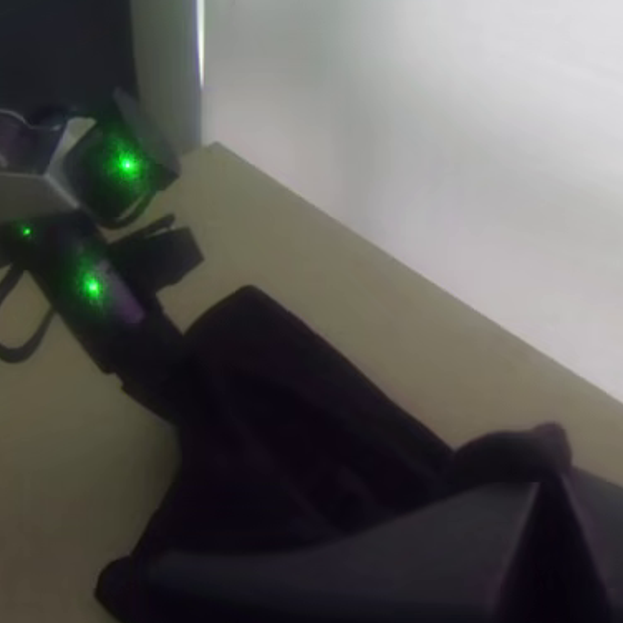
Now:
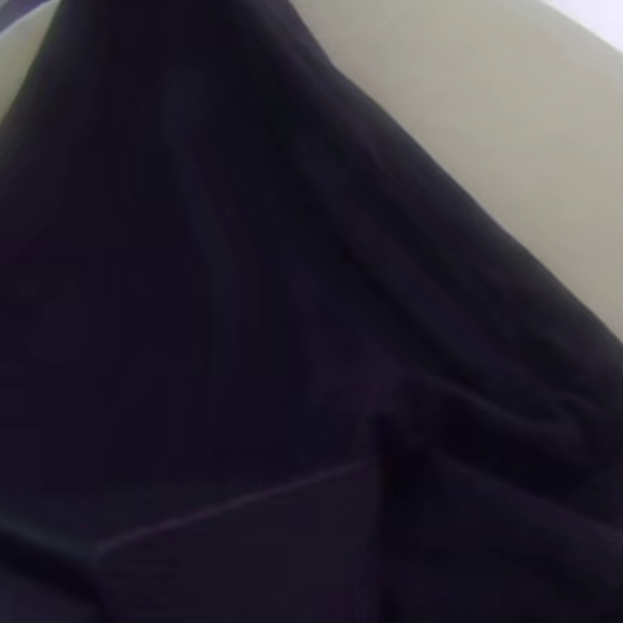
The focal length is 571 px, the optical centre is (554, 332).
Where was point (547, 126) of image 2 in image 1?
[410, 350]
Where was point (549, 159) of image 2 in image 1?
[414, 371]
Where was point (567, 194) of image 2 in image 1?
[427, 390]
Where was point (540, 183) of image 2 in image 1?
[412, 385]
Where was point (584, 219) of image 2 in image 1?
[438, 403]
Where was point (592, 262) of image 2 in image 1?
[445, 425]
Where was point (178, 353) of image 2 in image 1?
[236, 495]
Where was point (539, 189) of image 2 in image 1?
[411, 389]
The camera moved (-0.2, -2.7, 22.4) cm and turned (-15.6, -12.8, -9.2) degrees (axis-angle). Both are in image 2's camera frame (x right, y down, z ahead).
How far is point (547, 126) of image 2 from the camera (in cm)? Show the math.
Match in image 1: (410, 350)
Lens distortion: too large to triangulate
Depth by eye ~ 28.9 cm
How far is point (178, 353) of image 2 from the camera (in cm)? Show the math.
Match in image 1: (236, 495)
Lens distortion: too large to triangulate
Depth by eye ~ 19.3 cm
